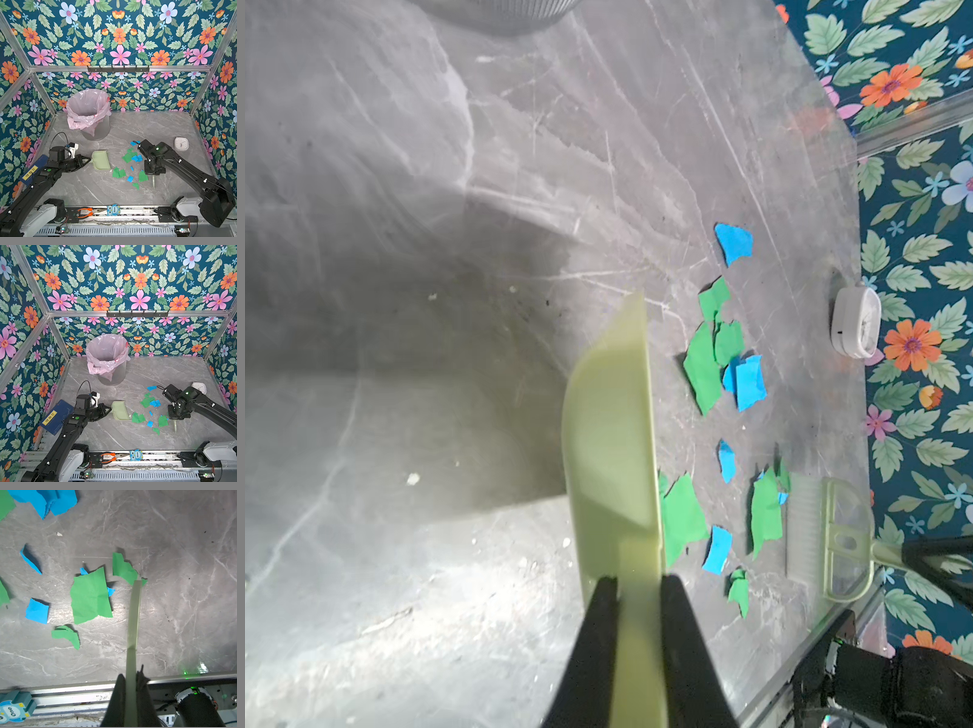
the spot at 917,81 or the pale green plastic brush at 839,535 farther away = the spot at 917,81
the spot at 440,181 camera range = 192 mm
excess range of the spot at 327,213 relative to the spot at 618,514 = 54 mm
